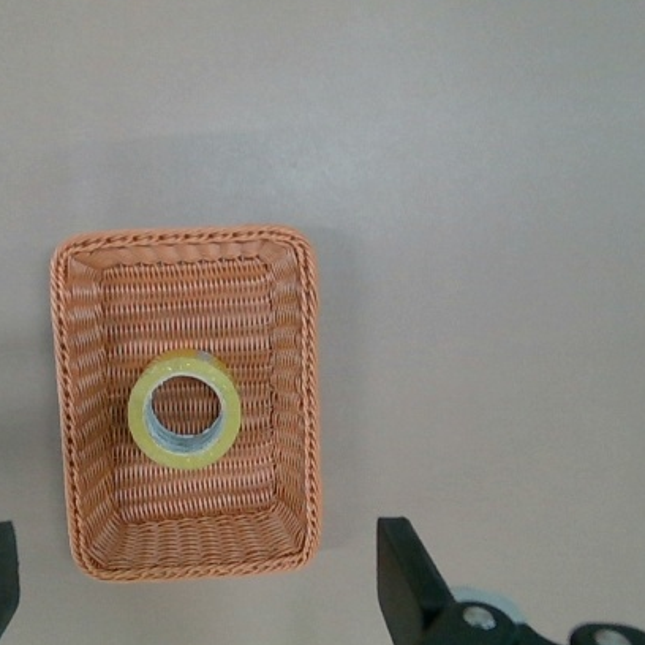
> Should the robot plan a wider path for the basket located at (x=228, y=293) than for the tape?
yes
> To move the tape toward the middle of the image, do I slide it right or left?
right
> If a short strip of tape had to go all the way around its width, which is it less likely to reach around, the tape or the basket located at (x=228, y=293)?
the basket
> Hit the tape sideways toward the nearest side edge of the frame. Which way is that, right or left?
left
